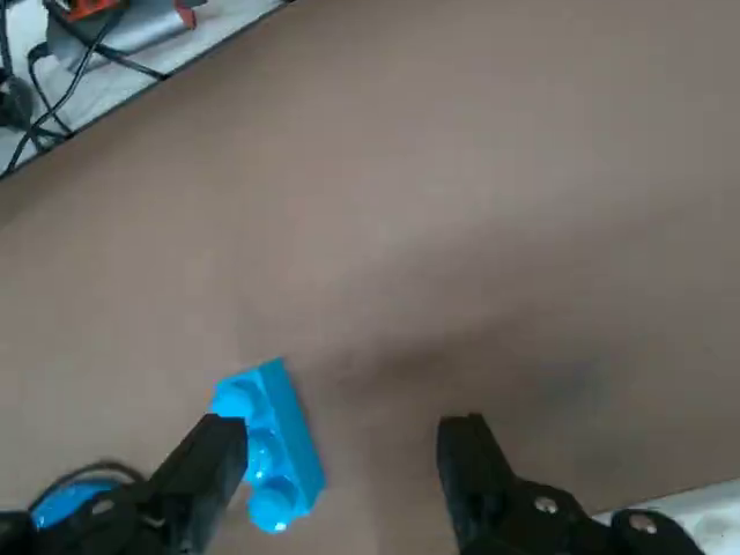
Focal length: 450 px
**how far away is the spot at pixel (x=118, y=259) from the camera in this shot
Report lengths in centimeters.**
32.3

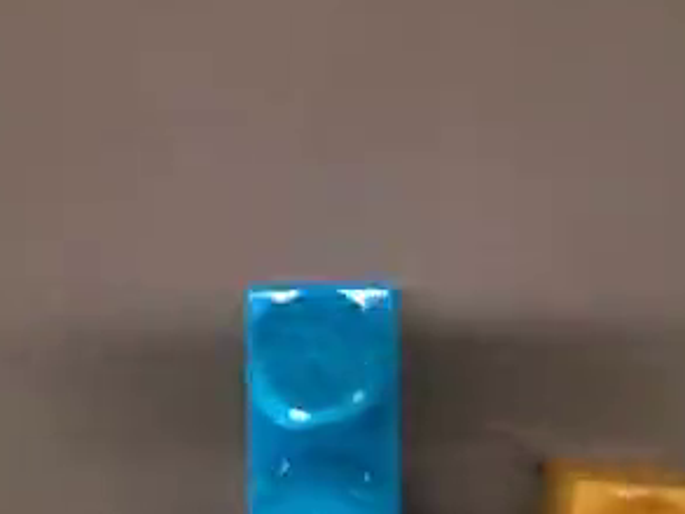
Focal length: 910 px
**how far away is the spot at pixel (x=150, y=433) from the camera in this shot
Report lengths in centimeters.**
22.0

